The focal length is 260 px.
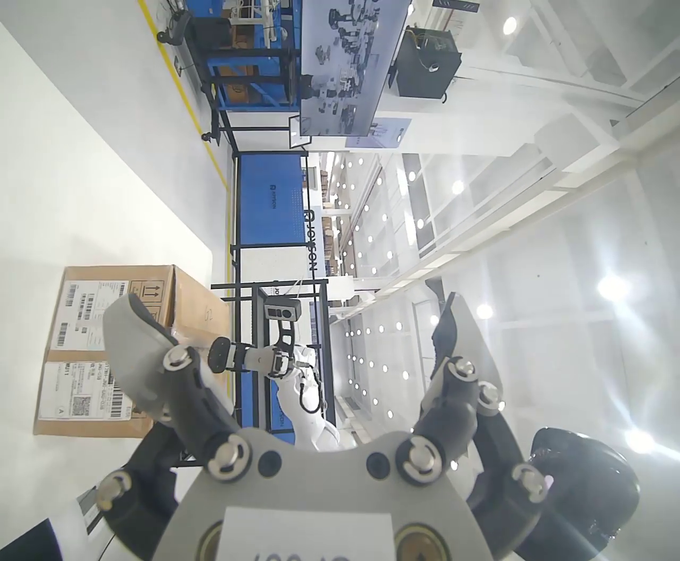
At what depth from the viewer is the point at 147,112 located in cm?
162.8

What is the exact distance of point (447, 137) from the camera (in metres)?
3.676

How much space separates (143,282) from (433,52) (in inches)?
153.55

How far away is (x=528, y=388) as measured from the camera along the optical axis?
4206 millimetres

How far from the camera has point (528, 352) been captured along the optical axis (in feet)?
14.008

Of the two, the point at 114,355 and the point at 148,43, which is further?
the point at 148,43

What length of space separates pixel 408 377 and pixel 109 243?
20.678 ft

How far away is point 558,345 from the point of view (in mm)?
4072

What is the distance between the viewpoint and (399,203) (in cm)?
536.1

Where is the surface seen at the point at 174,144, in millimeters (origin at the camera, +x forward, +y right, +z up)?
(2005, -1224, 1147)

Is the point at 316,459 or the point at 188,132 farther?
the point at 188,132

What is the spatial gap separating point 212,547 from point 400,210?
5.816 metres

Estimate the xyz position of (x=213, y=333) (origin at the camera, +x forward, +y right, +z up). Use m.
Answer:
(0.535, -0.235, -0.103)

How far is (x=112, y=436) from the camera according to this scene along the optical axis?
0.991 ft

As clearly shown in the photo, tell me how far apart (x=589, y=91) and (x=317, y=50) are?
3.960m

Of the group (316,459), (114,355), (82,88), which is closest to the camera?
(316,459)

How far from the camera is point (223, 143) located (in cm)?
324.0

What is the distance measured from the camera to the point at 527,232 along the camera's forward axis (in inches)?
176.94

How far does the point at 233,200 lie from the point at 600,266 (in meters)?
5.798

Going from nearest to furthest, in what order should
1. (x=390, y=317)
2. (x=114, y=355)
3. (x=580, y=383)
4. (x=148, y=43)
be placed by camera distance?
(x=114, y=355)
(x=148, y=43)
(x=580, y=383)
(x=390, y=317)

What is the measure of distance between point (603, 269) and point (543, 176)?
1761 millimetres

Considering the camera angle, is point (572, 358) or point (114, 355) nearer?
point (114, 355)

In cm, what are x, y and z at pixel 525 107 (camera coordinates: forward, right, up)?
(332.0, 280.8, 249.1)
